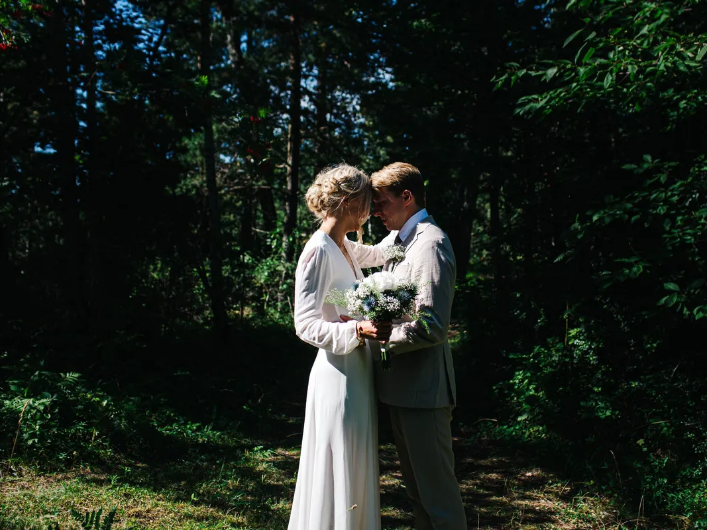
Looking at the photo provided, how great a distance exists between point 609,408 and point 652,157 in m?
2.49

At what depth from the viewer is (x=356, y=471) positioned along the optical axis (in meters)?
3.26

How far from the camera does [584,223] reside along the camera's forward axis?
5745 millimetres

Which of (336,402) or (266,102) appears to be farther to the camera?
(266,102)

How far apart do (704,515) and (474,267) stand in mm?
10115

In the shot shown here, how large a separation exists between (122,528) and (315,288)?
7.59 ft

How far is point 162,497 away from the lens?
15.4 ft

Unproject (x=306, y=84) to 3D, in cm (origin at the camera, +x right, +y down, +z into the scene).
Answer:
(-121, -467, 1527)

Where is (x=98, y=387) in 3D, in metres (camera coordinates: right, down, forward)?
(-2.73, 1.32, 6.36)

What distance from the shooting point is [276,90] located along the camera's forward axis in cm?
1508

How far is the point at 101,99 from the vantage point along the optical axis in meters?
7.48

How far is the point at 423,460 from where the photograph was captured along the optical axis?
3.16 meters

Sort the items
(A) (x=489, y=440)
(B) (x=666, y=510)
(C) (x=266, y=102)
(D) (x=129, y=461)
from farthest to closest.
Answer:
(C) (x=266, y=102) > (A) (x=489, y=440) > (D) (x=129, y=461) > (B) (x=666, y=510)

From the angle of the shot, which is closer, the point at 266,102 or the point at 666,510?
the point at 666,510

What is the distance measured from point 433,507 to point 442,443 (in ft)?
1.13

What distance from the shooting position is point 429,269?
10.1 feet

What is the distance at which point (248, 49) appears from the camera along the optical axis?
67.2 ft

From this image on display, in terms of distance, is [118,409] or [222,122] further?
[222,122]

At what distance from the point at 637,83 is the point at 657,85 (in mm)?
236

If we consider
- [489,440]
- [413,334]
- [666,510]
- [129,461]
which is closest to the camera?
[413,334]

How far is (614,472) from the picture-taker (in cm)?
500

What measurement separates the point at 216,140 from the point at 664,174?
1440cm

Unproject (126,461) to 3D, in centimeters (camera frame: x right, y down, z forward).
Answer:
(-204, 177, 536)
